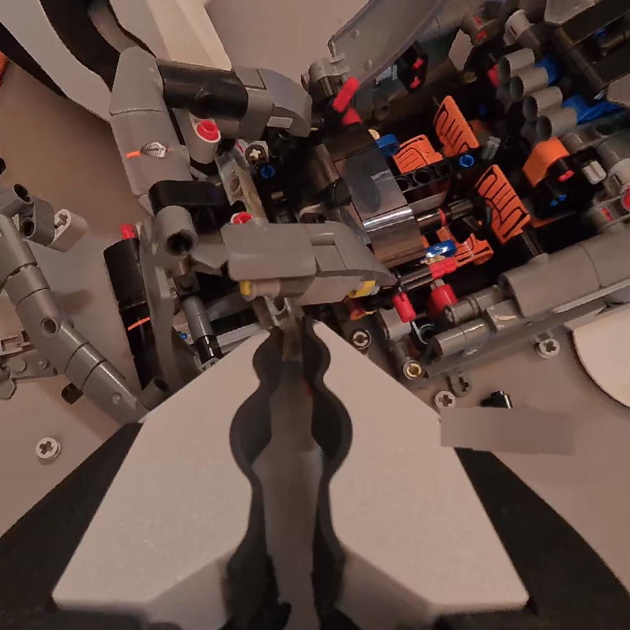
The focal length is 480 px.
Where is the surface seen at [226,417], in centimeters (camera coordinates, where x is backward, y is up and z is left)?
(-9.3, -2.1, 1.8)

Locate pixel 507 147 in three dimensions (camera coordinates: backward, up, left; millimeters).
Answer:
(-171, 54, -62)

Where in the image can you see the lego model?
(402, 198)

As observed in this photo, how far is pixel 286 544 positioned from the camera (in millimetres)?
156

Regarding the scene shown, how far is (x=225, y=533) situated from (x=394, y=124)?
0.164 meters

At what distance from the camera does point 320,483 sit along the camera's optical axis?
0.166 m

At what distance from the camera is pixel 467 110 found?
0.184 metres

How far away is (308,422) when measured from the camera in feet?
0.572

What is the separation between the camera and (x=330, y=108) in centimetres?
17.2

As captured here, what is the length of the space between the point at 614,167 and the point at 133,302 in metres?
0.158

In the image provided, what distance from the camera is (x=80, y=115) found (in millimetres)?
229

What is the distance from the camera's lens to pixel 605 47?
0.497 feet

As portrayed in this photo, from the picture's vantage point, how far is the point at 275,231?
131 millimetres
